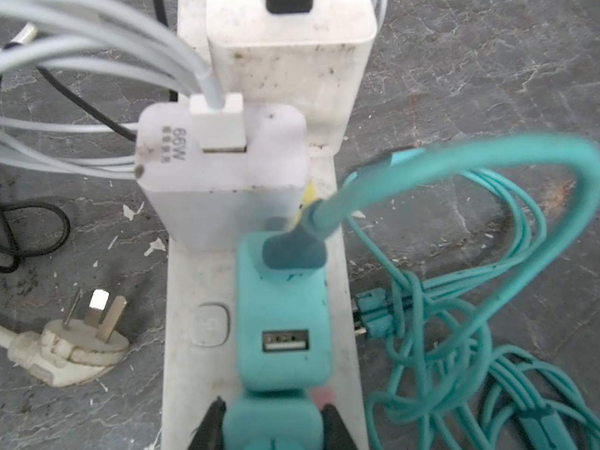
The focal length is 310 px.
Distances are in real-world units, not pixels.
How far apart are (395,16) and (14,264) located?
0.267 metres

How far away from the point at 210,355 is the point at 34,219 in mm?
118

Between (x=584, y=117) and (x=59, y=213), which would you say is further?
(x=584, y=117)

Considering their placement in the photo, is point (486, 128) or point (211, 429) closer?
point (211, 429)

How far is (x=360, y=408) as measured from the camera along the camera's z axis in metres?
0.111

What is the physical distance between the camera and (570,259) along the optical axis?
0.597ft

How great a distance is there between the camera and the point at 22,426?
0.123 m

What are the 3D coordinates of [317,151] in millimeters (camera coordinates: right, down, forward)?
(7, -30, 142)

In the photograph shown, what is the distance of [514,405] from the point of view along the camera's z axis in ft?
0.496

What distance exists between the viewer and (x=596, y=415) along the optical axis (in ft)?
0.517

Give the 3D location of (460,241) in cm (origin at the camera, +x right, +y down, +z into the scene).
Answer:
(8.7, 0.9, 17.7)

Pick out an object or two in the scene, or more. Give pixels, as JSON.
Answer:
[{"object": "teal plug", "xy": [283, 328]}]

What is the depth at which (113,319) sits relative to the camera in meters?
0.135

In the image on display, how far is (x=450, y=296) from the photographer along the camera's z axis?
161 mm

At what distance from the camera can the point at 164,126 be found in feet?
0.290

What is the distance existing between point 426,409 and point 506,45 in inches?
8.93

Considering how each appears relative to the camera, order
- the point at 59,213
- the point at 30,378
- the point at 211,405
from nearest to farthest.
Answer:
the point at 211,405, the point at 30,378, the point at 59,213

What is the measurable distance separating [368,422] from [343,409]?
0.140 ft
